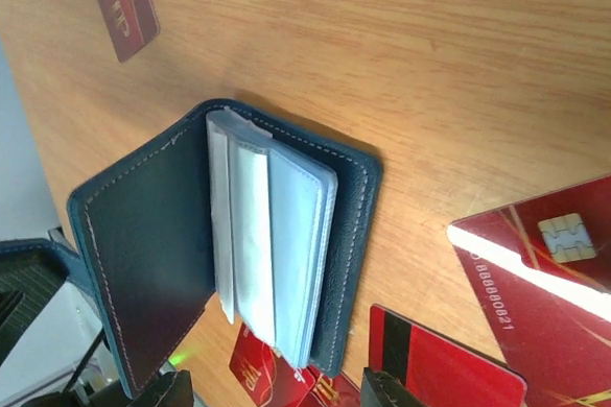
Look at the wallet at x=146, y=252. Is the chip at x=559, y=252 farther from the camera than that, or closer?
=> closer
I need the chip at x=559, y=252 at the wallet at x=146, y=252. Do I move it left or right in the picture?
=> left
